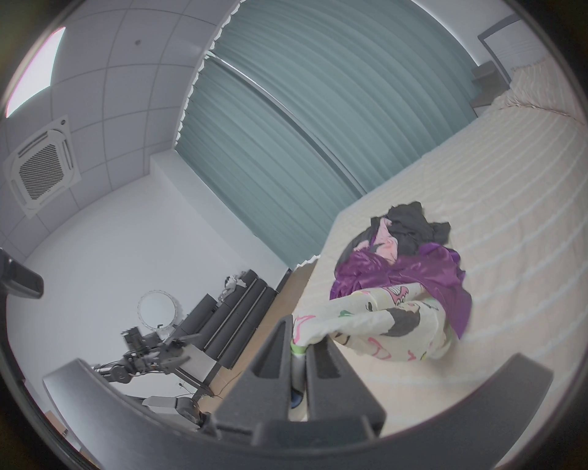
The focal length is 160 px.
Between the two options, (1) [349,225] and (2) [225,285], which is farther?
(2) [225,285]

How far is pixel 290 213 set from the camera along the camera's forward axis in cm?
197.6

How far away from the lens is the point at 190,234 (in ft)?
6.67

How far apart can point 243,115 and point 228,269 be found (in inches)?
79.02

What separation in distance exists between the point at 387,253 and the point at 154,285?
2306 millimetres

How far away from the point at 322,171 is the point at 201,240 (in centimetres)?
188.3

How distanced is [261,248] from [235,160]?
4.264ft

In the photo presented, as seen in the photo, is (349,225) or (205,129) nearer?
(349,225)

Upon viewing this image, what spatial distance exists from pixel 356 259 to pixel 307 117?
1.37 m

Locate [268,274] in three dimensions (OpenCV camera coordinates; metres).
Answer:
(-0.366, 0.582, 2.278)

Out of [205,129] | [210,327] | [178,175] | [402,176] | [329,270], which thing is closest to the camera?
[329,270]

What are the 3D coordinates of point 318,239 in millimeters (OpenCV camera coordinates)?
(329, 60, 2031)

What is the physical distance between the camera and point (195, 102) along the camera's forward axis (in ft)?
4.88

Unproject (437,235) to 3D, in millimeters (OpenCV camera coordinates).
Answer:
(419, 2, 362)

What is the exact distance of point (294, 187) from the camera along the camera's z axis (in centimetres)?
174.5

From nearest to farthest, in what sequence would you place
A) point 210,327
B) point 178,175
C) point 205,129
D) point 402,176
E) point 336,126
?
point 402,176 < point 336,126 < point 210,327 < point 205,129 < point 178,175

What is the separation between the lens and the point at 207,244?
84.80 inches

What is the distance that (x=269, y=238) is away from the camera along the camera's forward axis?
7.704 ft

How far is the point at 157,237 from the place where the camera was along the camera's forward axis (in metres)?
1.73

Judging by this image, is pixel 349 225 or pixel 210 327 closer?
pixel 349 225

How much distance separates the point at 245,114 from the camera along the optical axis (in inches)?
55.94

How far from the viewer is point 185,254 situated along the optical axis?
74.30 inches

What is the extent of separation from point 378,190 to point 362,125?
60.6cm
